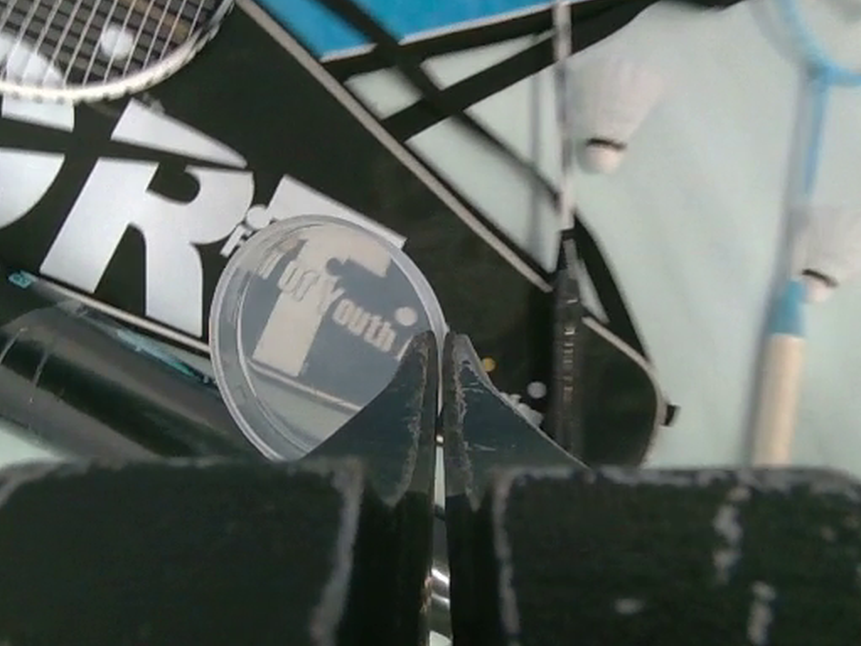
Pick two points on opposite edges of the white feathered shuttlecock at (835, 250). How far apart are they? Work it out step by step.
True span: about 6.1 cm
Edges: (809, 214), (854, 276)
Span in pixels = sqrt((854 - 809)^2 + (276 - 214)^2) = 77 px
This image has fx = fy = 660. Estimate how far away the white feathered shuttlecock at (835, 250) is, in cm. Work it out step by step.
Depth = focal length * true span / span in pixels = 660 * 6.1 / 77 = 52.3 cm
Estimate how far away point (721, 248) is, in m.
0.53
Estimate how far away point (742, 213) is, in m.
0.54
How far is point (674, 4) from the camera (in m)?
0.55
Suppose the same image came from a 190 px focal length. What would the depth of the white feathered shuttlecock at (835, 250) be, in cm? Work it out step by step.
Depth = focal length * true span / span in pixels = 190 * 6.1 / 77 = 15.1 cm
